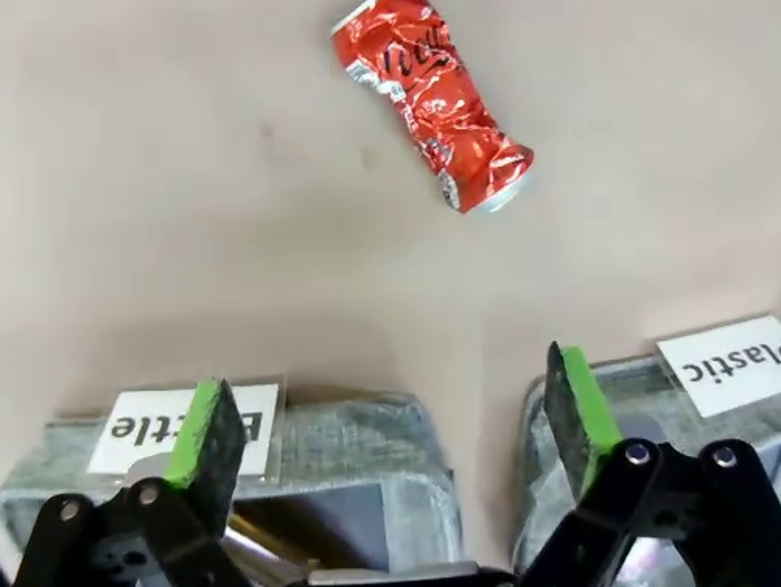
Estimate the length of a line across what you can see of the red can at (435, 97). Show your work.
True size ≈ 12.2 cm
Opposite edges: (362, 3), (512, 196)
Apparent size = √((512 - 362)² + (196 - 3)²) = 244 px
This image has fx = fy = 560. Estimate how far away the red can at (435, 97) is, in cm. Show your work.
Depth = focal length · true size / apparent size = 560 · 12.2 / 244 = 28.0 cm
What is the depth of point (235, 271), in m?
0.33
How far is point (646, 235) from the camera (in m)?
0.33
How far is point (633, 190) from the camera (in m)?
0.32
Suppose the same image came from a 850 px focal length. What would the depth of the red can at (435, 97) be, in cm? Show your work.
Depth = focal length · true size / apparent size = 850 · 12.2 / 244 = 42.5 cm
